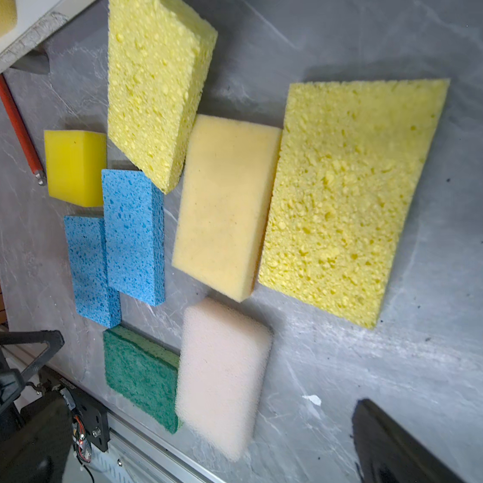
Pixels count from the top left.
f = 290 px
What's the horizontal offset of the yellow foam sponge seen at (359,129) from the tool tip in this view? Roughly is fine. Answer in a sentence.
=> Measured sideways from the fingers, the position of the yellow foam sponge seen at (359,129) is 8 centimetres right.
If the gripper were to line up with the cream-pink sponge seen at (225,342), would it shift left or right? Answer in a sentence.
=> Horizontally, the cream-pink sponge seen at (225,342) is offset from the gripper to the right.
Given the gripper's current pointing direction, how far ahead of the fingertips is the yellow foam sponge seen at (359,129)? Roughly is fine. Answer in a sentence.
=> The remaining forward travel before the fingers are even with the yellow foam sponge seen at (359,129) is 10 centimetres.
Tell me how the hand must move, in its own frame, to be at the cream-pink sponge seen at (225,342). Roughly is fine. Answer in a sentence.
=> Using the gripper's own axes, the move from the fingertips to the cream-pink sponge seen at (225,342) is 1 centimetre right, 7 centimetres down and 11 centimetres forward.
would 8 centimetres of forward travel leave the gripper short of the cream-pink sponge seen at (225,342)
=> Yes
